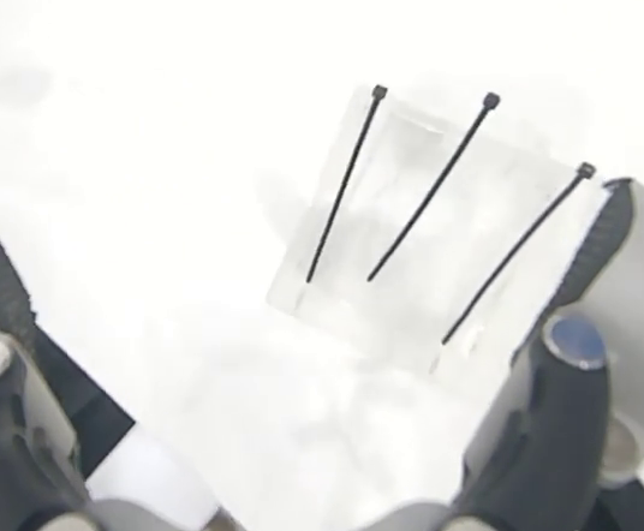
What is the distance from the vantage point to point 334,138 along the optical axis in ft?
0.769

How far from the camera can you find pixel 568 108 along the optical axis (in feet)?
0.692

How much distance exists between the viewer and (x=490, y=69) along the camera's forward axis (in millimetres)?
215

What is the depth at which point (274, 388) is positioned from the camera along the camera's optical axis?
26.5 cm

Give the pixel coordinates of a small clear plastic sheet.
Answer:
[516, 165]

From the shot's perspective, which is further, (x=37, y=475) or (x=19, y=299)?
(x=19, y=299)

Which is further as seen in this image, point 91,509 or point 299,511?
point 299,511

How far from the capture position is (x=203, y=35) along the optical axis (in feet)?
0.784

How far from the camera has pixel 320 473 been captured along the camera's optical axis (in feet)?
0.891

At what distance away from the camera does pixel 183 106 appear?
0.248m

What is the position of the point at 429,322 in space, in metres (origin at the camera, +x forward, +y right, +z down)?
(0.247, 0.048, 0.023)

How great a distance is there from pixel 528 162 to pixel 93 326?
0.220m

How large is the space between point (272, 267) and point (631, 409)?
7.14 inches

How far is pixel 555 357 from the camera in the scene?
0.268 ft

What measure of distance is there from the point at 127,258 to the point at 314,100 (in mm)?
120

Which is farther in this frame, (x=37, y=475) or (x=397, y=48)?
(x=397, y=48)

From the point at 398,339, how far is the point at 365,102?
0.353 feet

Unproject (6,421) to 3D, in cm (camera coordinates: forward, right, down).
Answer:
(7.5, -4.2, 2.0)
